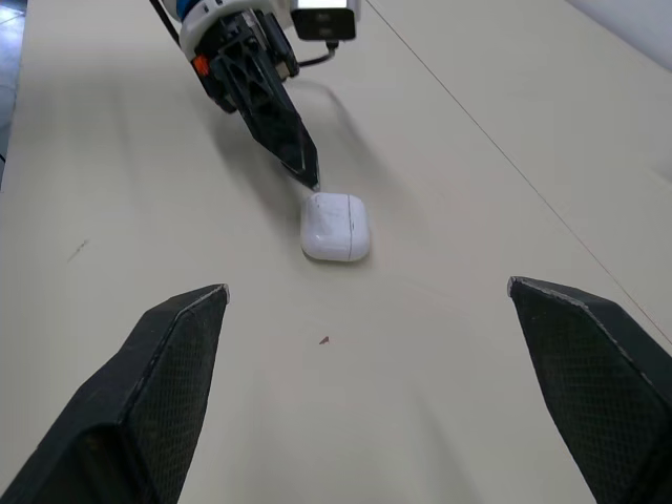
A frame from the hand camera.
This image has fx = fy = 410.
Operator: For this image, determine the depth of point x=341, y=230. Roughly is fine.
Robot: I'd say 0.26 m.
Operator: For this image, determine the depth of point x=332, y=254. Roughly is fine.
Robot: I'd say 0.26 m.
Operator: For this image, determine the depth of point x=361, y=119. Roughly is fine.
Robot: I'd say 0.37 m.
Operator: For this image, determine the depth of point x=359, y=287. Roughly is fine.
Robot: I'd say 0.25 m.
